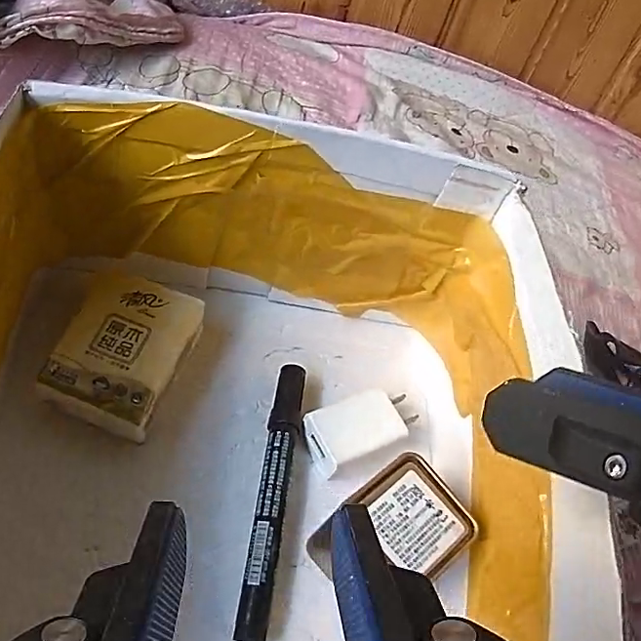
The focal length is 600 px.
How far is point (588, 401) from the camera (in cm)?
12.0
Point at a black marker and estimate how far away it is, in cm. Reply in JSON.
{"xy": [272, 500], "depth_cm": 26.0}
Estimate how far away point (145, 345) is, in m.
0.274
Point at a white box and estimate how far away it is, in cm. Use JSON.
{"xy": [536, 280], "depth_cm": 22.2}
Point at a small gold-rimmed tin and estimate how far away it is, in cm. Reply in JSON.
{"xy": [414, 514], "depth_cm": 22.7}
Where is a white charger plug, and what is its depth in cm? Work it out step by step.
Position in the image: (360, 431)
Edge pixels: (309, 451), (394, 405)
Size in the image = √((394 - 309)² + (451 - 405)²) = 97 px
True size ≈ 4.7 cm
Distance = focal length × true size / size in the image = 600 × 4.7 / 97 = 29.1 cm
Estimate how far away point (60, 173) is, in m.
0.259
